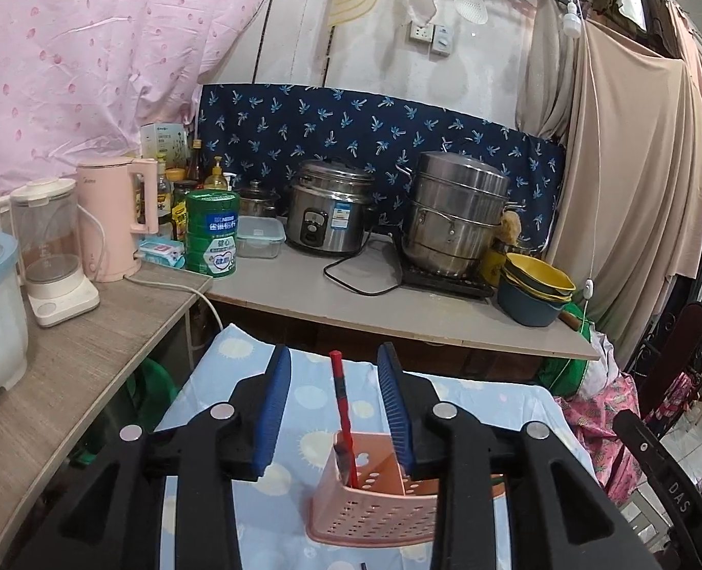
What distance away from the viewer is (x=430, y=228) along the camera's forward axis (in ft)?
2.63

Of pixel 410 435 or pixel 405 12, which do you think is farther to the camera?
pixel 405 12

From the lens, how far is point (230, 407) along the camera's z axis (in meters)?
0.08

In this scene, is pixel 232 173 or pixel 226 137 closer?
pixel 226 137

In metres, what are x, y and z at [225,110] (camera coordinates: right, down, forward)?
(-0.468, -0.655, 0.986)

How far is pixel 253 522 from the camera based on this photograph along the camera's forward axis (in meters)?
0.26

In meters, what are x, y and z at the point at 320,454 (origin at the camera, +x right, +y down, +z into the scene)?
(-0.036, 0.219, 0.364)

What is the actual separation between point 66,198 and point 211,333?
1.803 feet

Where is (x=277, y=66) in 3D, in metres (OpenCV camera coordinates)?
(-0.277, -0.853, 0.991)

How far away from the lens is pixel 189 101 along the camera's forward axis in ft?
2.94

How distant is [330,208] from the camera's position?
0.84 metres

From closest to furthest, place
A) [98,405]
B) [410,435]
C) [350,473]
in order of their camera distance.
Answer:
1. [410,435]
2. [350,473]
3. [98,405]

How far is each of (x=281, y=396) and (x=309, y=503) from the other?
0.939 feet

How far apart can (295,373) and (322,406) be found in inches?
3.04

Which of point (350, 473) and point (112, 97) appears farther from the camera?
point (112, 97)

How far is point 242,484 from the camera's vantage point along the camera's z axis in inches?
11.55

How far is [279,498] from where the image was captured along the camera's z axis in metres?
0.29

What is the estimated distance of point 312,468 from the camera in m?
0.34

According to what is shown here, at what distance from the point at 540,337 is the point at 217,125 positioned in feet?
4.25

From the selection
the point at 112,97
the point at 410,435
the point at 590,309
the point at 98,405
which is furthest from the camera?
the point at 590,309

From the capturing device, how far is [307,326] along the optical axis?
718mm

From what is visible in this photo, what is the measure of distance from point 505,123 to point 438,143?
0.38m

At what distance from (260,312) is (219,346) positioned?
181 millimetres
